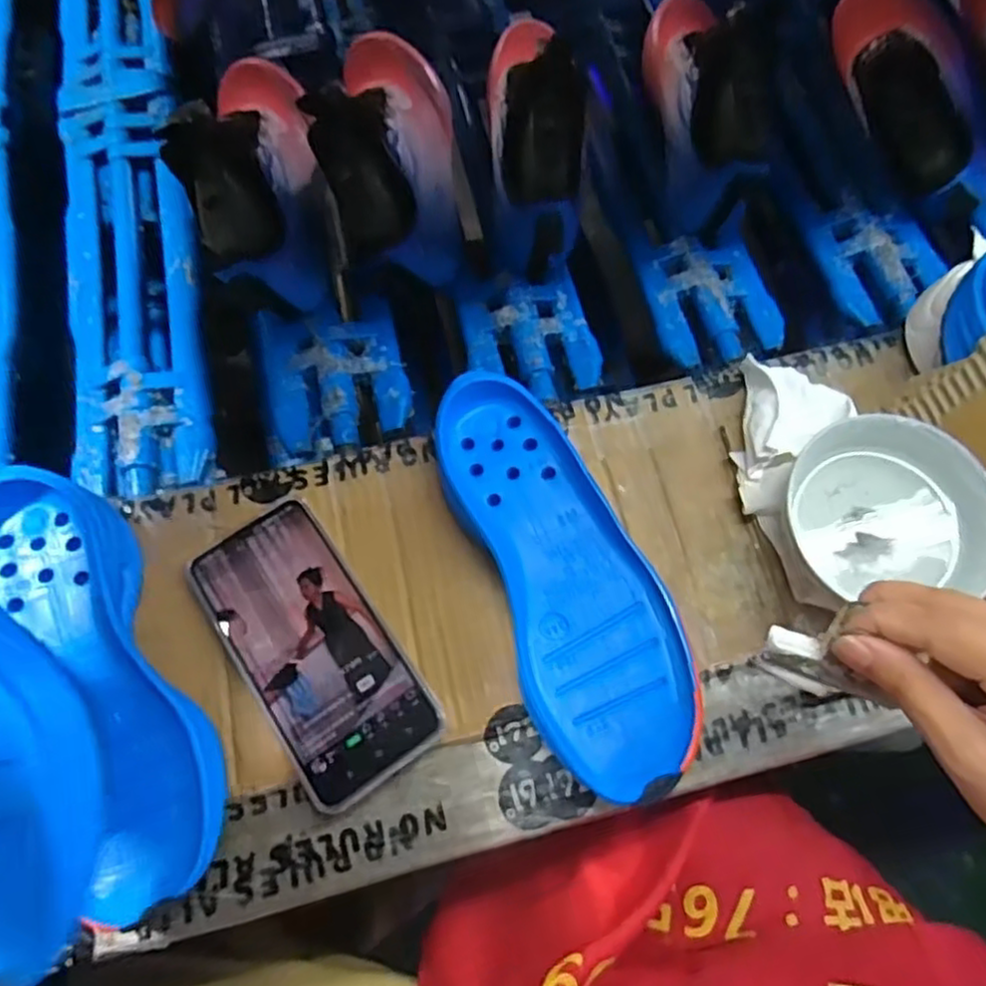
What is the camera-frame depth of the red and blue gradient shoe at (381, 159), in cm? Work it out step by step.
Opposite edges: (360, 35), (443, 287)
Real span across the view ≈ 19.7 cm
Span in pixels = √((443 - 360)² + (287 - 35)²) = 265 px
Focal length ≈ 700 px
Depth = focal length × real span / span in pixels = 700 × 19.7 / 265 = 52.0 cm
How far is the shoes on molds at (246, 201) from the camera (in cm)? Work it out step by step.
Opposite edges: (246, 57), (296, 314)
Real span across the view ≈ 19.0 cm
Span in pixels = √((296 - 246)² + (314 - 57)²) = 262 px
Depth = focal length × real span / span in pixels = 700 × 19.0 / 262 = 50.8 cm
